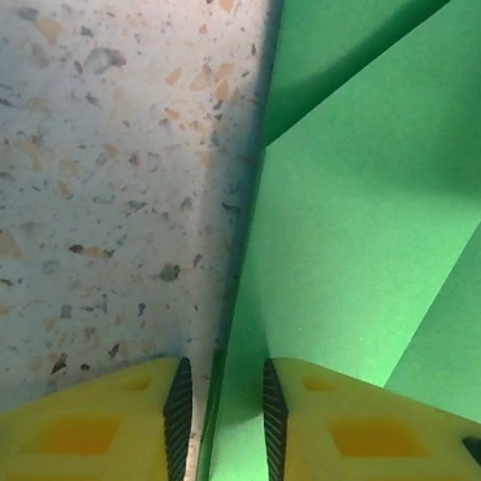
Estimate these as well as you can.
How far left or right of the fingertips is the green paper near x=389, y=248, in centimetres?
right 3.1

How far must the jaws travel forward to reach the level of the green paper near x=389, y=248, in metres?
0.015

